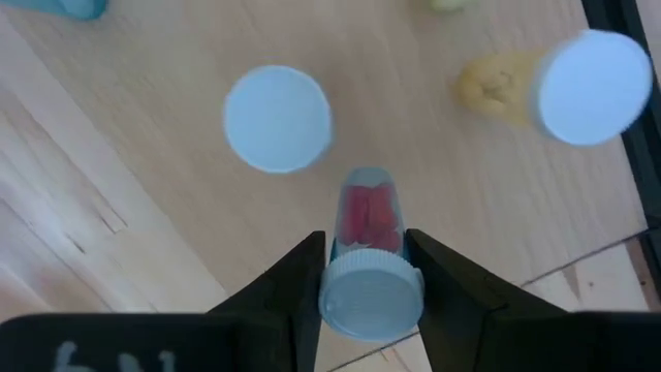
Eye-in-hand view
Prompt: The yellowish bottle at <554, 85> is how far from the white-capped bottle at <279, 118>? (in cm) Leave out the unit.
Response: 6.6

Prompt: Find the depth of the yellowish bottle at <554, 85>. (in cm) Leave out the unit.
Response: 7.8

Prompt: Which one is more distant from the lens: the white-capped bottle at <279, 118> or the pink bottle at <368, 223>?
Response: pink bottle

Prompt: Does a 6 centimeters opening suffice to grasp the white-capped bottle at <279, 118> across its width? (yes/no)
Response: yes

